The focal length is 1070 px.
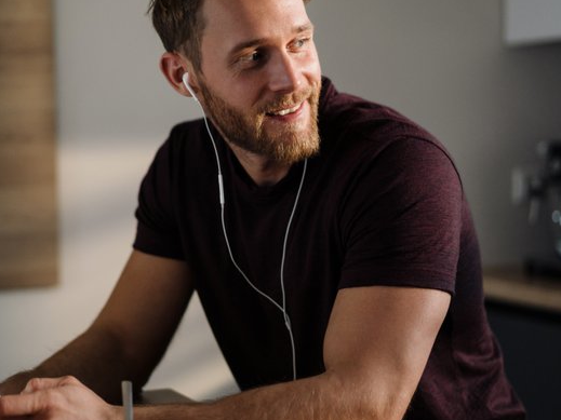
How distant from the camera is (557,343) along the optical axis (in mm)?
2808

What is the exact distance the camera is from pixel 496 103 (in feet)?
11.6

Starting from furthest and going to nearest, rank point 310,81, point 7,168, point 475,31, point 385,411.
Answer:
point 475,31 > point 7,168 > point 310,81 > point 385,411

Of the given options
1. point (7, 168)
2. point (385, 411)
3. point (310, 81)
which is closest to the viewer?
point (385, 411)

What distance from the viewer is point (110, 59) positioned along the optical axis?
9.80 ft

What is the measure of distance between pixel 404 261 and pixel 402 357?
139 mm

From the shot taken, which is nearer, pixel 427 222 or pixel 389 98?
pixel 427 222

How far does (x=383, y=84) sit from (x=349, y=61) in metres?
0.14

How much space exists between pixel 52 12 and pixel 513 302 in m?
1.50

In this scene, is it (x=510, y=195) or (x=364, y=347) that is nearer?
(x=364, y=347)

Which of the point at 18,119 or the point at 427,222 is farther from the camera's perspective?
the point at 18,119

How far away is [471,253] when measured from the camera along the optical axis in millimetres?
1645

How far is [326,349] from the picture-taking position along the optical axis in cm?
141

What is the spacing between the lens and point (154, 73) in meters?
3.04

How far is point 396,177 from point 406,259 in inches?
5.6

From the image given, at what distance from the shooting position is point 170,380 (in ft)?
10.2

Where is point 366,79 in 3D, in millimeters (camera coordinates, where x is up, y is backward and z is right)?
(403, -3325, 266)

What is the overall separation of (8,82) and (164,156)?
109 cm

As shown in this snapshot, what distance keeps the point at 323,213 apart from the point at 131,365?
17.4 inches

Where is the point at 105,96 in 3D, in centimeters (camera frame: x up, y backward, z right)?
(32, -299, -49)

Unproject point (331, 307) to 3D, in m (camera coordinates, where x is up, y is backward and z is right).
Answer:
(-0.15, -1.65, 0.08)

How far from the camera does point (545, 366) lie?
2852 mm

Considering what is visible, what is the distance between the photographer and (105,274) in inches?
119
